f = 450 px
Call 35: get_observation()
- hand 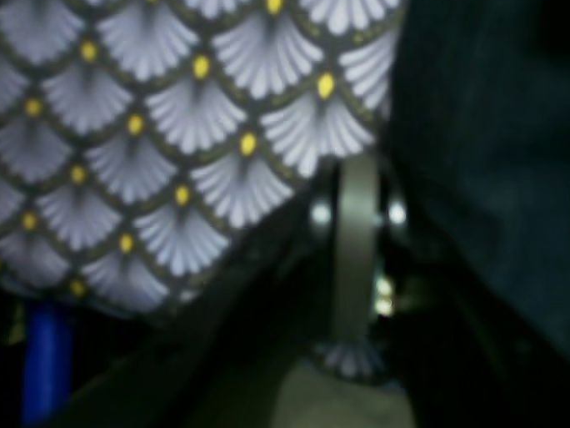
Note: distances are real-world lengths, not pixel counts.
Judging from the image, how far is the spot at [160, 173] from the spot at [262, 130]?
0.038 meters.

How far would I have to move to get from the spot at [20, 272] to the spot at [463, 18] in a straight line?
0.172 meters.

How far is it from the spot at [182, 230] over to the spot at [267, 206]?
0.031 meters.

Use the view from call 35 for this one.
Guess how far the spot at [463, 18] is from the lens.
0.104 meters.

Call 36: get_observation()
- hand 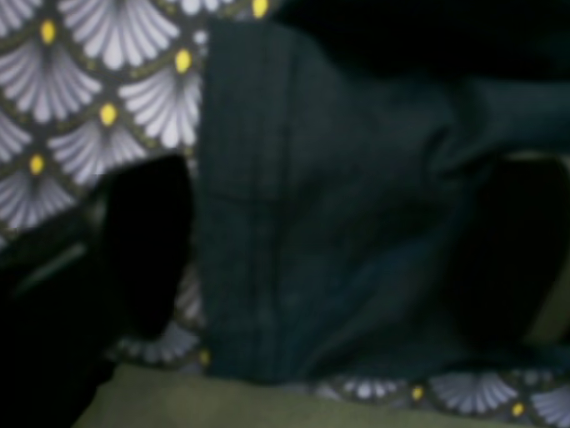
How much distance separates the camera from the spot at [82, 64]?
0.142 meters.

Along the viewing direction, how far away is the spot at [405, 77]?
0.106 meters.

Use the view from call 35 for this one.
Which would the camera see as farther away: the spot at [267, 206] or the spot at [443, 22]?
The spot at [267, 206].

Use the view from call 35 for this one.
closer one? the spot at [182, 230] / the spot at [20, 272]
The spot at [182, 230].

